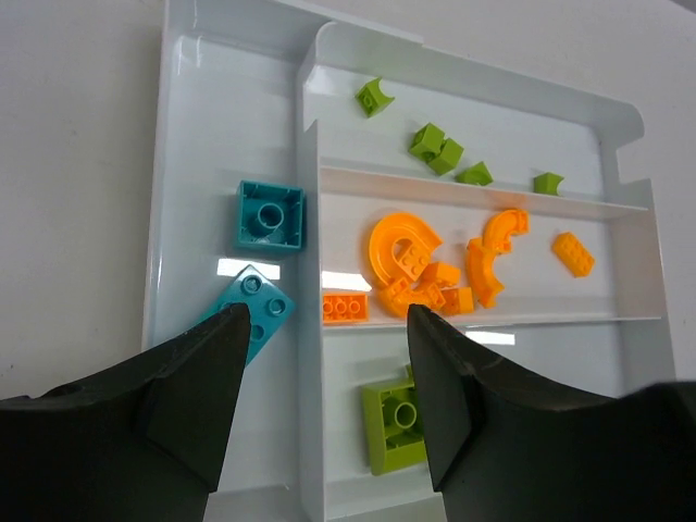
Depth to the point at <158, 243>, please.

8.1 inches

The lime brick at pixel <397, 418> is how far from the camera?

8.9 inches

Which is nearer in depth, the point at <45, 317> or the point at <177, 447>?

The point at <177, 447>

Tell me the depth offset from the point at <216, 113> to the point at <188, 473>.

-5.3 inches

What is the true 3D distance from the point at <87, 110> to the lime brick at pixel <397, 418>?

8.7 inches

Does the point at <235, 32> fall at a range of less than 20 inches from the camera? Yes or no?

Yes

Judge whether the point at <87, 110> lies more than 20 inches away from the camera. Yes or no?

No

